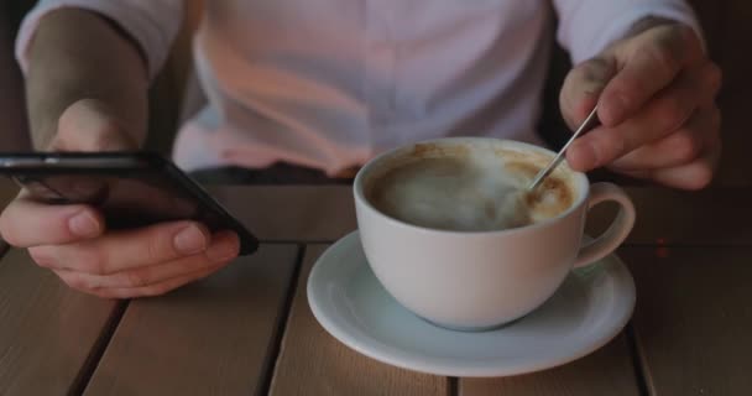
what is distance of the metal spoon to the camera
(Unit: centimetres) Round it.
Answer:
61 cm.
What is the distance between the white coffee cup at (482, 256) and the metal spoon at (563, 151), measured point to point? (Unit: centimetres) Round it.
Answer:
9 cm.
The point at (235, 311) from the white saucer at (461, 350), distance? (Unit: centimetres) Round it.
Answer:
12 cm.
